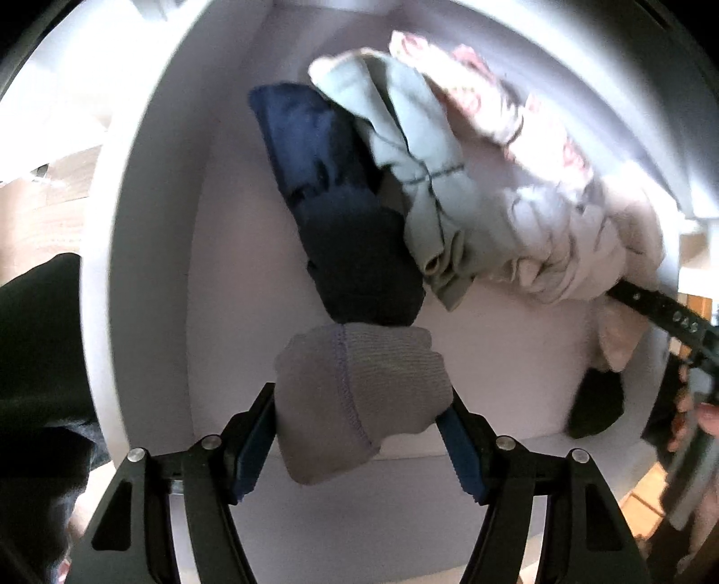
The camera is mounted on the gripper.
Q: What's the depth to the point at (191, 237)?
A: 153 millimeters
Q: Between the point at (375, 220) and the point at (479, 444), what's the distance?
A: 105 millimeters
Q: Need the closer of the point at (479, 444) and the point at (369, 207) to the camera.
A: The point at (479, 444)
